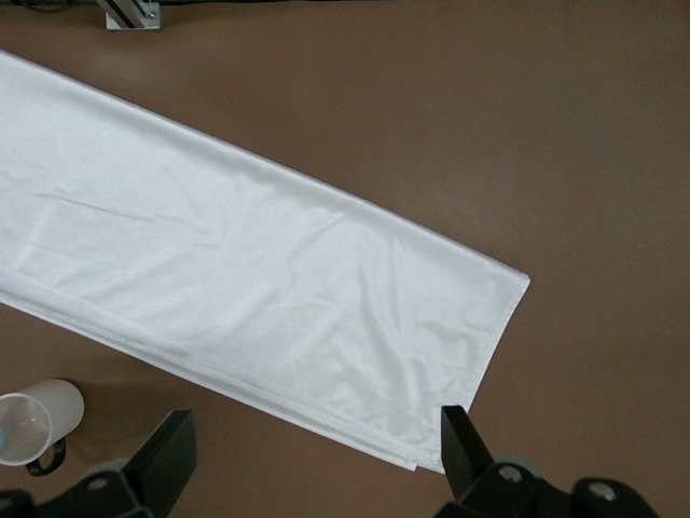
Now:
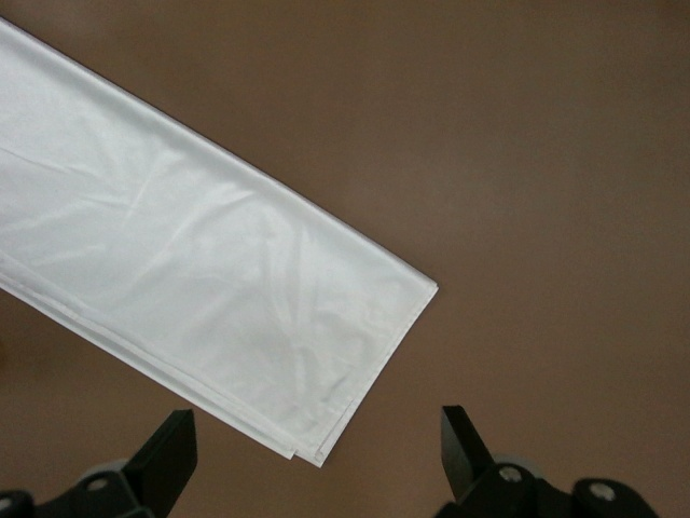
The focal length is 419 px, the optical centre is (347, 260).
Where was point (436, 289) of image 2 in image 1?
[528, 281]
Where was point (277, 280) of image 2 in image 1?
[377, 295]
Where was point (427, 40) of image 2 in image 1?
[483, 56]
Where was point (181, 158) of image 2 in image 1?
[269, 190]
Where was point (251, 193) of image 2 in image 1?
[341, 215]
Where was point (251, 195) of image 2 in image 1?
[342, 217]
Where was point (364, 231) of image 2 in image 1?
[453, 236]
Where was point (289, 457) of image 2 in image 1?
[413, 468]
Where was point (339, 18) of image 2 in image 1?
[400, 45]
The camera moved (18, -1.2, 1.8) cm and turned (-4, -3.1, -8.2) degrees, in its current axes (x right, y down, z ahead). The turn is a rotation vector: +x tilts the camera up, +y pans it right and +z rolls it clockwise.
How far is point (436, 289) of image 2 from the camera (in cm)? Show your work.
Match in image 1: (528, 281)
Lens distortion: small
With the camera's turn undone = (528, 281) rotated by (4, 3.1, 8.2) degrees = (552, 280)
Parallax in x = 552 − 436 = 116 px
Pixels from centre = 552 − 347 = 205 px
Depth = (focal length × move right − pixels from centre × move ahead) / parallax = (419 × 18 − 205 × 1.8) / 116 = (7542 − 369) / 116 = 7173 / 116 = 61.8 cm
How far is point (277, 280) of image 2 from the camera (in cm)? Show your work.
Match in image 1: (377, 295)
Lens distortion: small
With the camera's turn undone = (377, 295) rotated by (4, 3.1, 8.2) degrees = (396, 271)
Parallax in x = 396 − 277 = 119 px
Pixels from centre = 396 − 347 = 49 px
Depth = (focal length × move right − pixels from centre × move ahead) / parallax = (419 × 18 − 49 × 1.8) / 119 = (7542 − 88.2) / 119 = 7453.8 / 119 = 62.6 cm
